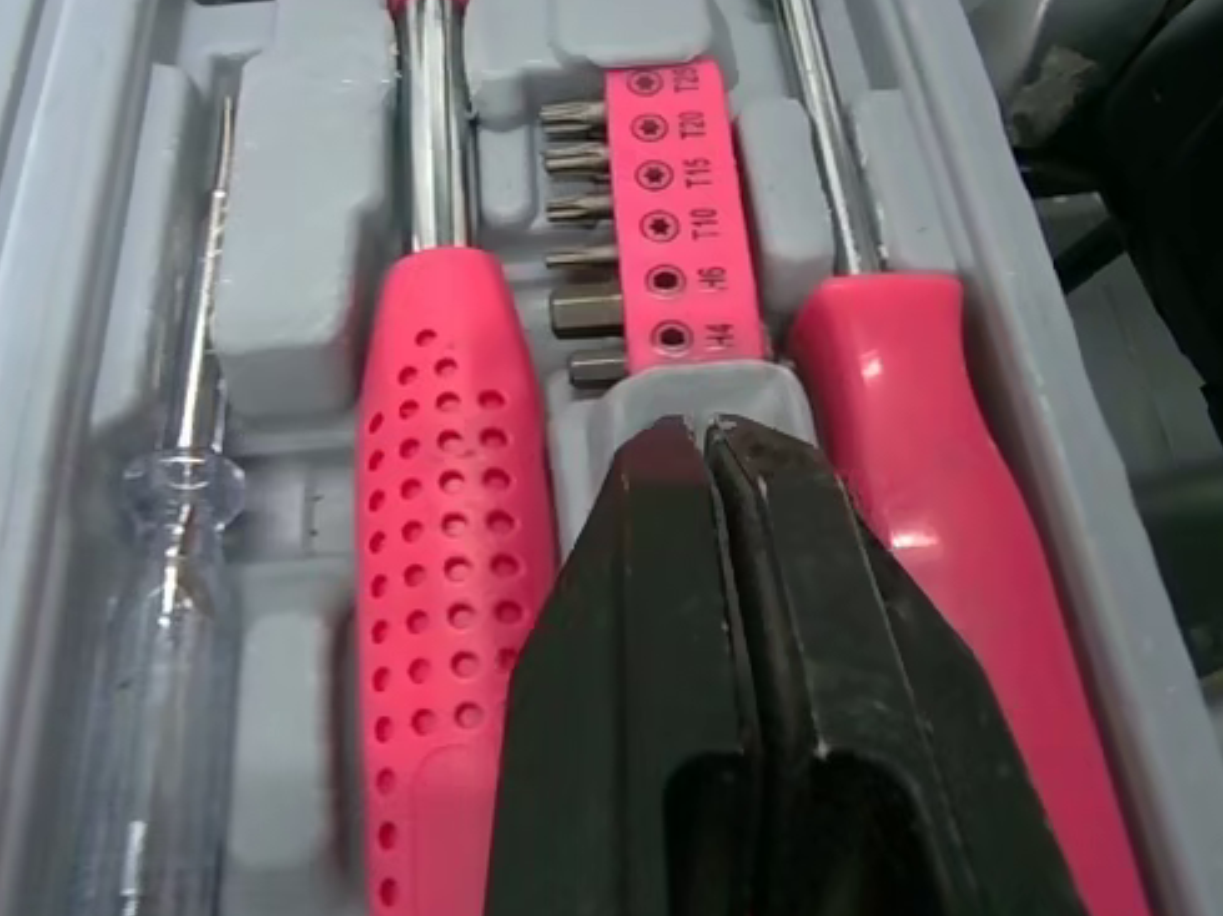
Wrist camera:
Query: How far apart, point to point, are the pink screwdriver and the hammer?
A) 103 mm
B) 49 mm
C) 23 mm
Result: B
Query: gripper aperture needed for the bit strip?
A) 162 mm
B) 74 mm
C) 34 mm
D) 15 mm
Result: D
Query: Report the depth value at the hammer.
A) 61 mm
B) 98 mm
C) 256 mm
D) 159 mm
Result: B
Query: How far away does the pink screwdriver sit from the point where this was shot?
A) 144 mm
B) 103 mm
Result: B
